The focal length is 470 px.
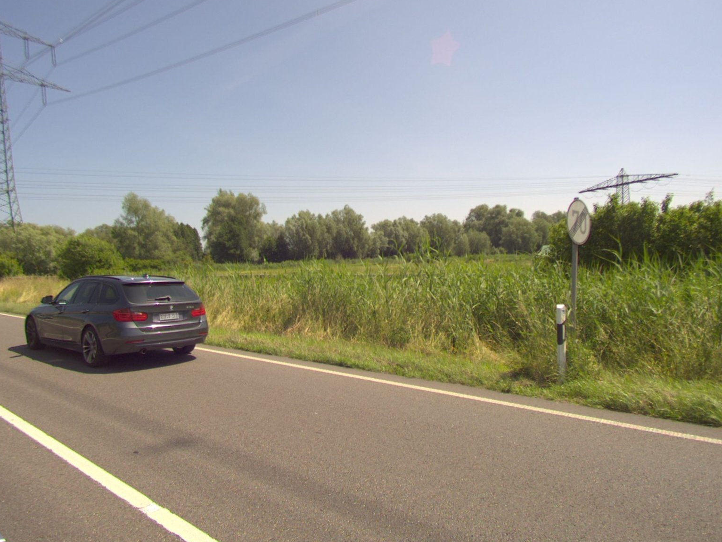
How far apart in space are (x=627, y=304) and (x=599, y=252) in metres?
7.45

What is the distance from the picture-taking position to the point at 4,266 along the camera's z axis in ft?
169

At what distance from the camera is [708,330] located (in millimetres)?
6918

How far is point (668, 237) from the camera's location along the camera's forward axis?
44.3 ft

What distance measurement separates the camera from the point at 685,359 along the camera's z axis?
7.15m

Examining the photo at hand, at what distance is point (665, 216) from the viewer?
13.8 metres

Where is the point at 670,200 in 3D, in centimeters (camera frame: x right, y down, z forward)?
(880, -196, 1403)

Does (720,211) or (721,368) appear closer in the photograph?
(721,368)

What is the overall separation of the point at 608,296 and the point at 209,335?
648 cm

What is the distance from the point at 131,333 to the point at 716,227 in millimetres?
14284

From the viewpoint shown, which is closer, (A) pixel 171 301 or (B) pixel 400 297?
(A) pixel 171 301

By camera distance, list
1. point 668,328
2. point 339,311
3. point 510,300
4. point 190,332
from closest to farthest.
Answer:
point 190,332 < point 668,328 < point 510,300 < point 339,311

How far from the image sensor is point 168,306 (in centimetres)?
612

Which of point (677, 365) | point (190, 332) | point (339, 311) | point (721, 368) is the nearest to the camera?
point (190, 332)

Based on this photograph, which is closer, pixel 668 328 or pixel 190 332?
pixel 190 332

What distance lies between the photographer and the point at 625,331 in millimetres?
8132

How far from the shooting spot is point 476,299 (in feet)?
29.6

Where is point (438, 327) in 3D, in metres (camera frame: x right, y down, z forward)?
(1.51, 1.08, 9.45)

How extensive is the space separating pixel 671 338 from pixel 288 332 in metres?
7.13

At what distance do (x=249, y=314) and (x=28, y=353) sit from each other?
488 cm

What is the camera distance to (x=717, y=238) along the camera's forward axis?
13011mm

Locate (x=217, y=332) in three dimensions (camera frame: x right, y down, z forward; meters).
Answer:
(-2.02, 0.84, 6.50)

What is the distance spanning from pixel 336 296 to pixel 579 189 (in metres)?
6.09
